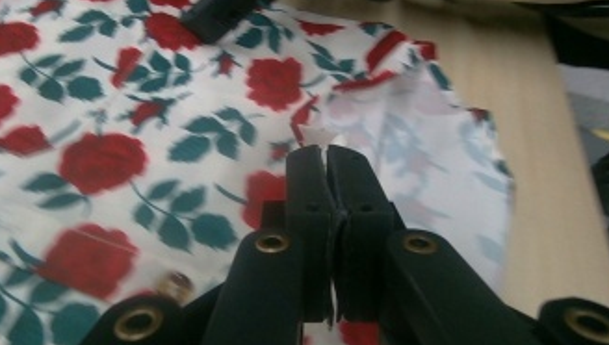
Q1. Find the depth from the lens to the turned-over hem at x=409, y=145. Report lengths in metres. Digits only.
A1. 0.205

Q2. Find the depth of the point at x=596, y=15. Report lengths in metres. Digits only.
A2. 0.263

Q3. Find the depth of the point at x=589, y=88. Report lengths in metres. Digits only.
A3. 1.503

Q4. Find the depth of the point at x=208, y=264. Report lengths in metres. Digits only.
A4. 0.150

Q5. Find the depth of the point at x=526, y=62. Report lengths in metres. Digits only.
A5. 0.275

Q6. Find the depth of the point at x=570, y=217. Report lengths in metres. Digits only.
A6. 0.200

